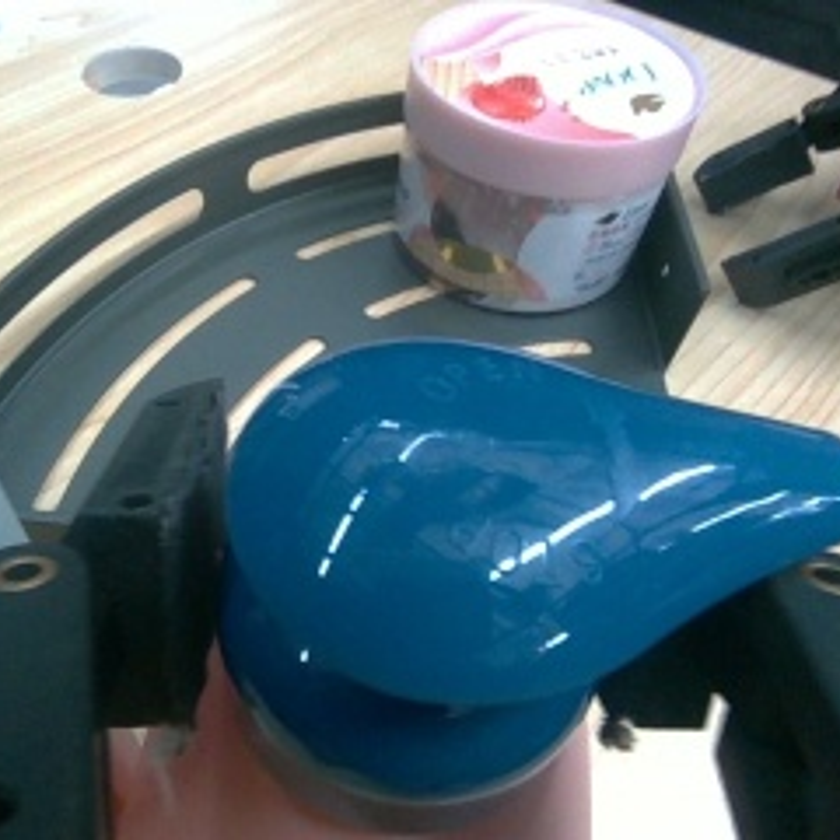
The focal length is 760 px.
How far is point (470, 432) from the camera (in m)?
0.07
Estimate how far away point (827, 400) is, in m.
0.26
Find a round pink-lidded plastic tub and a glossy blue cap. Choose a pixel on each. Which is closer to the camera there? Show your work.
Round pink-lidded plastic tub: at (554, 89), depth: about 24.0 cm
Glossy blue cap: at (498, 512), depth: about 6.7 cm
Depths: 6.7 < 24.0
Closer: glossy blue cap
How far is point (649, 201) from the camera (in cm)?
25.2
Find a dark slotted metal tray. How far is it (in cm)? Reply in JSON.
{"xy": [264, 278], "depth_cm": 28.5}
